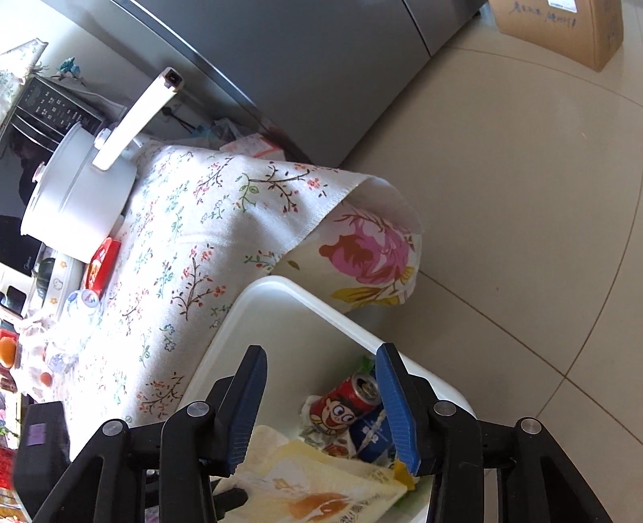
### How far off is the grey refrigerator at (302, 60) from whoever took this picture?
Estimated at 39 cm.

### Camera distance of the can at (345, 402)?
31 cm from the camera.

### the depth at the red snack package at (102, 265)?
Maybe 32 cm.

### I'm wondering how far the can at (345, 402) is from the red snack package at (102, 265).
Around 39 cm.

